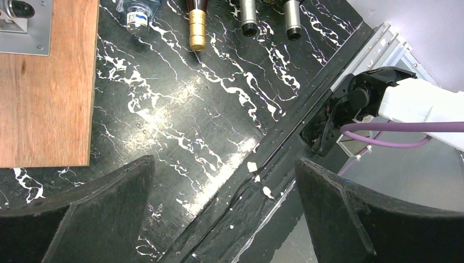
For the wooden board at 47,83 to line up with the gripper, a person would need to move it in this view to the right.
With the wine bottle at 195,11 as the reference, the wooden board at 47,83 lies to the left in the picture.
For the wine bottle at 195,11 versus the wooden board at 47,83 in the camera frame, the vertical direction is up.
